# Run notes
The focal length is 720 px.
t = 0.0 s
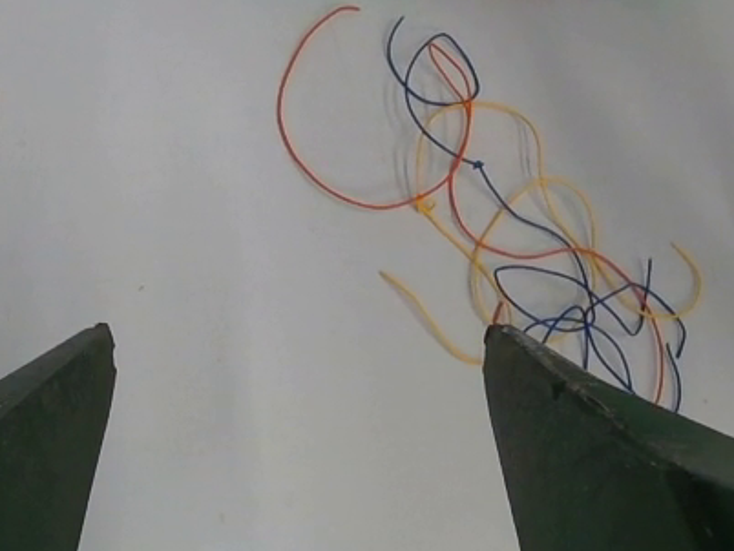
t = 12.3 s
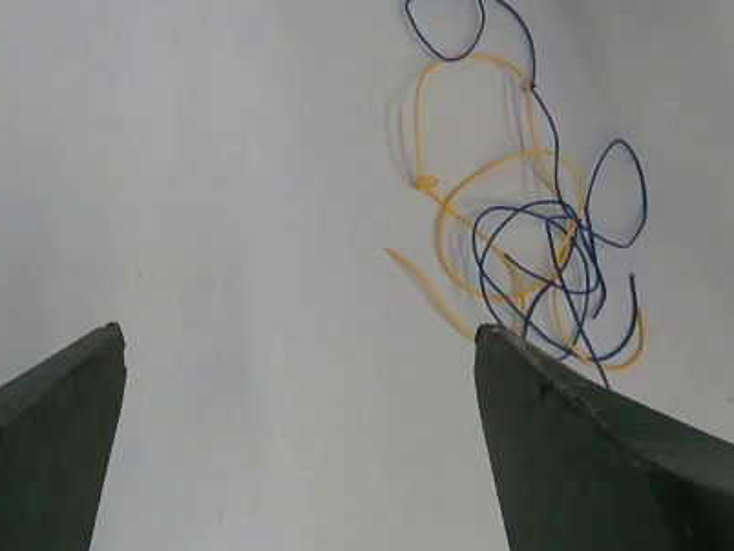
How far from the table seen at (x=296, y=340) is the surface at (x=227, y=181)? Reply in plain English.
distance from the surface at (x=227, y=181) to the table seen at (x=296, y=340) is roughly 9.1 cm
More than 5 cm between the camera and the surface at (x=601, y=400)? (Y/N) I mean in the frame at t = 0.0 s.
Y
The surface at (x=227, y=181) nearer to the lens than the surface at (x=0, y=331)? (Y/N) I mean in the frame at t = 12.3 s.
N
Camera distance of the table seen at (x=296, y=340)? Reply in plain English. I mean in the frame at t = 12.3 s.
The distance from the camera to the table seen at (x=296, y=340) comes out to 36.8 cm.
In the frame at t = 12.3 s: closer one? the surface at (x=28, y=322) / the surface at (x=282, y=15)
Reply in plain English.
Between the surface at (x=28, y=322) and the surface at (x=282, y=15), the one that comes first in depth is the surface at (x=28, y=322).
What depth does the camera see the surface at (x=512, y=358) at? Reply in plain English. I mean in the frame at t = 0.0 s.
The image puts the surface at (x=512, y=358) at a depth of 13.3 cm.
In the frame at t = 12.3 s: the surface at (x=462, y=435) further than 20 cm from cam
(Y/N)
Y
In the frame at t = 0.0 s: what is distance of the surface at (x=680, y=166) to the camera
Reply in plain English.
In camera coordinates, the surface at (x=680, y=166) has a depth of 51.5 cm.
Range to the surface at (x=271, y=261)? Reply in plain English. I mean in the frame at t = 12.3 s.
In camera coordinates, the surface at (x=271, y=261) has a depth of 37.1 cm.
